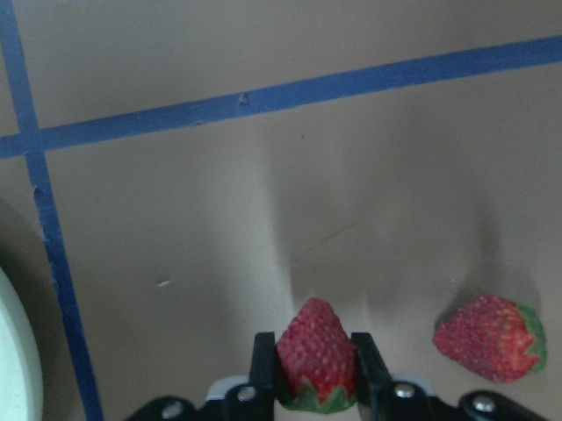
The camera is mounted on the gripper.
Question: How much do I need to move up or down, in my own frame, to center the gripper on the red strawberry? Answer in a sentence.
Answer: Moving 11 mm up aligns it.

